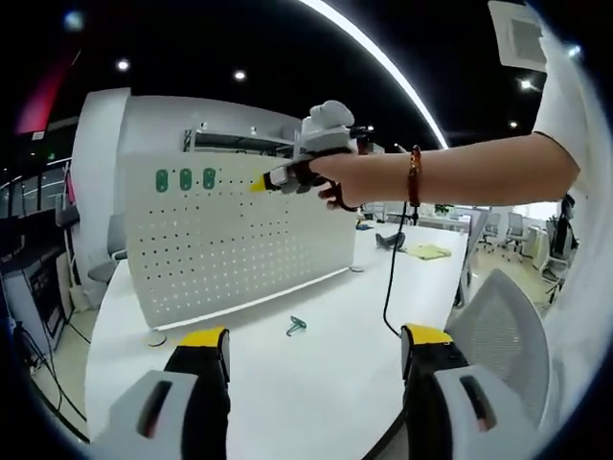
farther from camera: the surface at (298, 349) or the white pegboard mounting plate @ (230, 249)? white pegboard mounting plate @ (230, 249)
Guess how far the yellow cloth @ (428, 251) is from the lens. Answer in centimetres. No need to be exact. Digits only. 93
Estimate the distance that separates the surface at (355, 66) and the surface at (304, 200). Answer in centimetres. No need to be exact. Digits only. 289
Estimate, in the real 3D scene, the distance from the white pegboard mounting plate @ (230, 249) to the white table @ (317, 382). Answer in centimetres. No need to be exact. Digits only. 33
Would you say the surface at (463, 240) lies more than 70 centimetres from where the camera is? Yes.
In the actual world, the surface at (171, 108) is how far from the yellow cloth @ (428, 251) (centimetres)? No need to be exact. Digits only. 326
